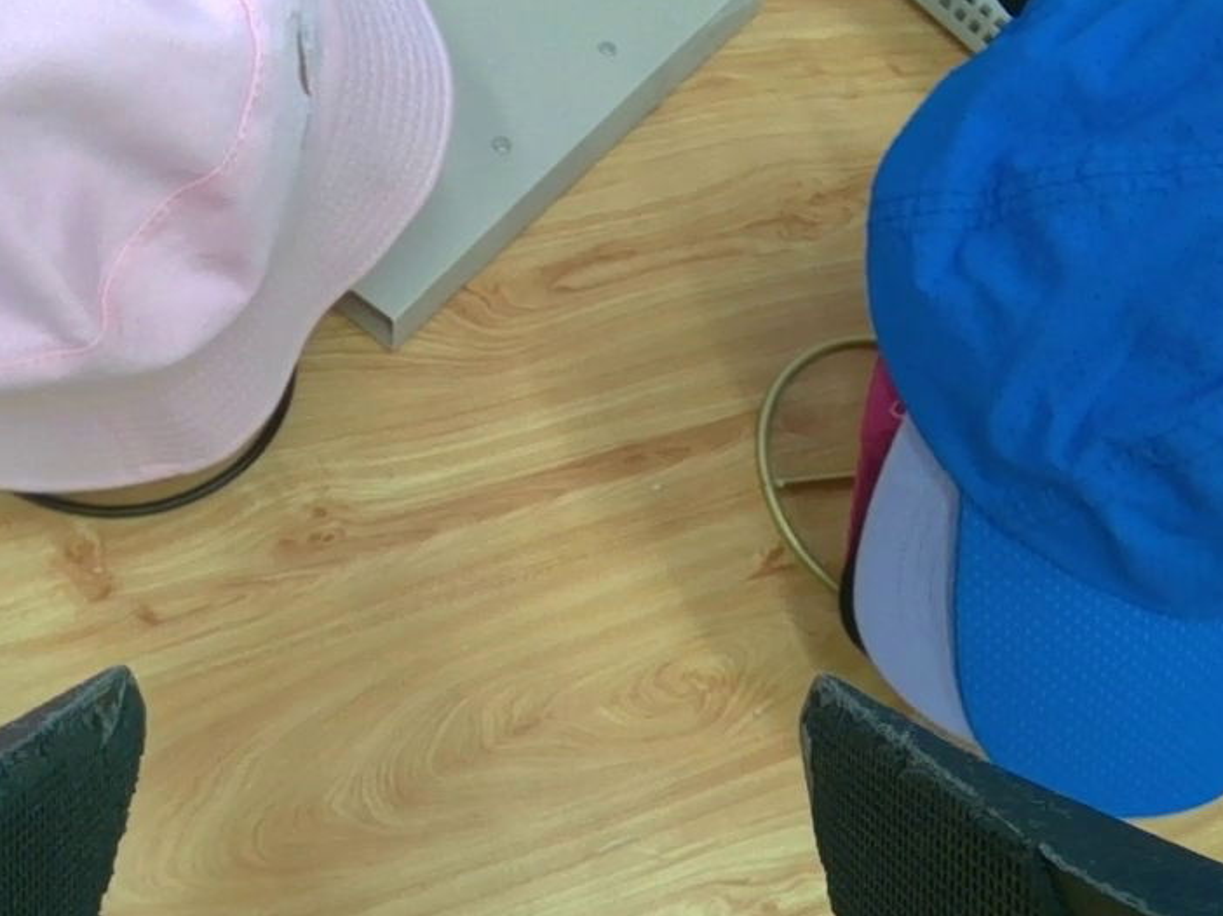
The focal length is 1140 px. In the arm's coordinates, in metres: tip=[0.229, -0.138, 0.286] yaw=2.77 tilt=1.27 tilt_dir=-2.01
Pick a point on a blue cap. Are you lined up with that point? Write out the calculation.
Blue cap: at (1204, 253)
Where the gripper would land if lowered straight down: (320, 897)
Gap right in the image ≈ 0.200 m
Gap up in the image ≈ 0.141 m
Image right, in the arm's axes = (cos(yaw), sin(yaw)) = (cos(2.77), sin(2.77)) = (-0.932, 0.363)
Image up, in the arm's axes = (-sin(yaw), cos(yaw)) = (-0.363, -0.932)
Move = gap right × image right + gap up × image up = 0.200 × (-0.932, 0.363) + 0.141 × (-0.363, -0.932) = (-0.238, -0.059) m
Goal = tip + move = (0.229, -0.138) + (-0.238, -0.059) = (-0.009, -0.197) m
Length of the move = √((-0.238)² + (-0.059)²) = 0.245 m
Lined up (within 0.02 m)? 0.245 ≥ 0.02, so no
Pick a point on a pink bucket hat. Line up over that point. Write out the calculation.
Pink bucket hat: at (0, 148)
Where the gripper would land if lowered straight down: (320, 897)
Gap right in the image ≈ -0.091 m
Gap up in the image ≈ 0.131 m
Image right, in the arm's axes = (cos(yaw), sin(yaw)) = (cos(2.77), sin(2.77)) = (-0.932, 0.363)
Image up, in the arm's axes = (-sin(yaw), cos(yaw)) = (-0.363, -0.932)
Move = gap right × image right + gap up × image up = -0.091 × (-0.932, 0.363) + 0.131 × (-0.363, -0.932) = (0.037, -0.155) m
Goal = tip + move = (0.229, -0.138) + (0.037, -0.155) = (0.266, -0.293) m
Length of the move = √(0.037² + (-0.155)²) = 0.159 m
Lined up already (within 0.02 m)? 0.159 ≥ 0.02, so no
